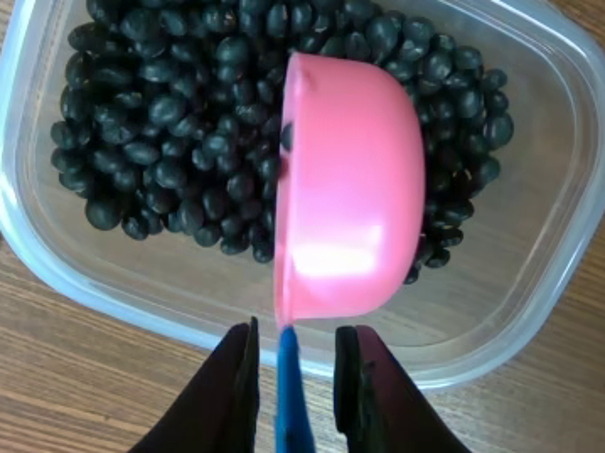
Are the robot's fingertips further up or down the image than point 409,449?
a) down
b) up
b)

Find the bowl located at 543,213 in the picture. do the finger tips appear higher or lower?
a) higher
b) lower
b)

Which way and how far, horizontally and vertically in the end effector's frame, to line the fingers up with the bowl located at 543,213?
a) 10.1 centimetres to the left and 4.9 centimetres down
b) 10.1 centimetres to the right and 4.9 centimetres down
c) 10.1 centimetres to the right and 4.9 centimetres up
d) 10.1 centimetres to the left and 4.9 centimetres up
b)

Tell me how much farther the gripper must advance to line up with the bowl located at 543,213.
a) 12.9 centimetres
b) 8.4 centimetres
a)

